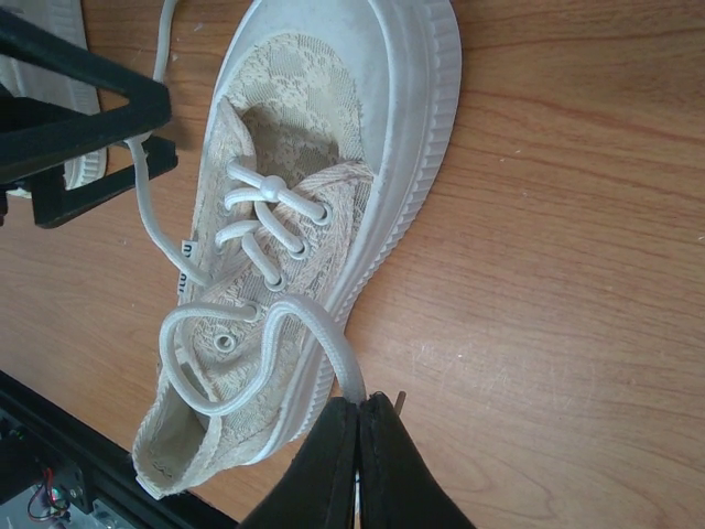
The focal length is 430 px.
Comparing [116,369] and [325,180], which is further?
[116,369]

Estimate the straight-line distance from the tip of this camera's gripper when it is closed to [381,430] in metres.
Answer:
0.025

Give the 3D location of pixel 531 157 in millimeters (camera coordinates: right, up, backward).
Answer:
(68, 41, -164)

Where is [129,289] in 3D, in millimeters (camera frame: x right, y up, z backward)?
(-167, -19, -320)

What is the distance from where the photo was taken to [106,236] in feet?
1.043

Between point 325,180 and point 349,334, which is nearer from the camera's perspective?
point 325,180

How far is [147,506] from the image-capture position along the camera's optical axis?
40.0 cm

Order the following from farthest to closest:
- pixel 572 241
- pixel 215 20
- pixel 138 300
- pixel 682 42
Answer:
pixel 138 300, pixel 215 20, pixel 572 241, pixel 682 42

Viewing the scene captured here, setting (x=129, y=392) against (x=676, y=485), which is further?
(x=129, y=392)

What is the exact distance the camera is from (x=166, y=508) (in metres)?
0.380

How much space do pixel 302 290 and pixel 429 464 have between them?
4.99 inches

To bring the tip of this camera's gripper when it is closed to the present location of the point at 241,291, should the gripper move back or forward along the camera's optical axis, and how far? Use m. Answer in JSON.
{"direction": "forward", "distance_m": 0.070}

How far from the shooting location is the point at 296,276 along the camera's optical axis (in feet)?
0.542

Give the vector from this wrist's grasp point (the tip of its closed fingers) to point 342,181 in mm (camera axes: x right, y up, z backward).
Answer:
(-5, 63, -55)

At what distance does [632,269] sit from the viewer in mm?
157

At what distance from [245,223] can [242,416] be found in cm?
8.1

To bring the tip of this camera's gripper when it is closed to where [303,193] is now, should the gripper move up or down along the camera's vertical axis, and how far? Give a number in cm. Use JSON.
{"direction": "up", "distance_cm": 5.9}

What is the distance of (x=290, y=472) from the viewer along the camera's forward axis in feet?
0.196

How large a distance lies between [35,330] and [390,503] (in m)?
0.482

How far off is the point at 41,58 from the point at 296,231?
10.9cm

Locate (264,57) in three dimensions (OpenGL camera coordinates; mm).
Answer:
(-32, 74, -154)

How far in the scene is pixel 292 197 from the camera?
0.154 meters

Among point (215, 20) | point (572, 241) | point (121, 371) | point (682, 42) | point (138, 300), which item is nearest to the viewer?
point (682, 42)

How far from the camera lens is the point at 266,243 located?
0.164 meters

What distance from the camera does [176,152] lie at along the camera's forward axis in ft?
0.849

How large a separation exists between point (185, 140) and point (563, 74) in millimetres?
200

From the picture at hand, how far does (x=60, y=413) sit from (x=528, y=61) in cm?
51.5
